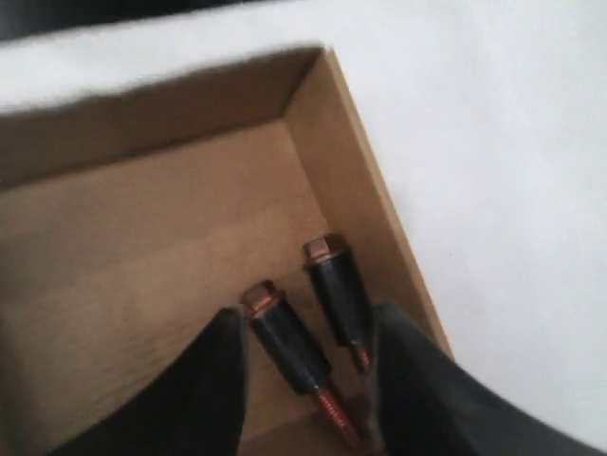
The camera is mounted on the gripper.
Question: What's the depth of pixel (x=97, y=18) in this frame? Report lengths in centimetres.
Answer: 21.3 cm

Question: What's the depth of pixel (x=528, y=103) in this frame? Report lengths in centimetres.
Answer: 28.3 cm

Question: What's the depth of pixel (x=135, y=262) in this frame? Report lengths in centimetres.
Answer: 19.7 cm

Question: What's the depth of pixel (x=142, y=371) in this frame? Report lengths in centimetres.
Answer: 19.0 cm

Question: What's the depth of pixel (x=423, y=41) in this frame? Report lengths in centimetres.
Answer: 26.9 cm

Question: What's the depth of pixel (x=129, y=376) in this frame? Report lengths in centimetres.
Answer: 18.8 cm

